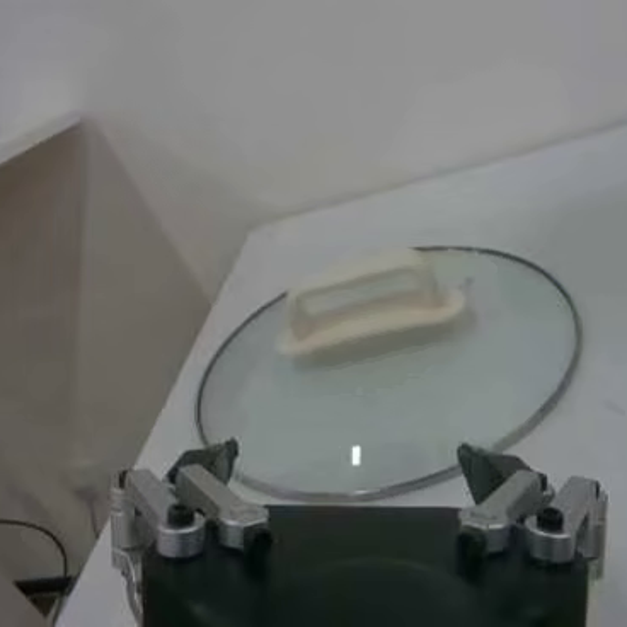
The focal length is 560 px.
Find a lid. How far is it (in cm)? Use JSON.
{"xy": [350, 428], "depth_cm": 35.3}
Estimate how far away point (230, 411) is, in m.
0.409
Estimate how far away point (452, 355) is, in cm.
37.8
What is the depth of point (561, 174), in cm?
56.2
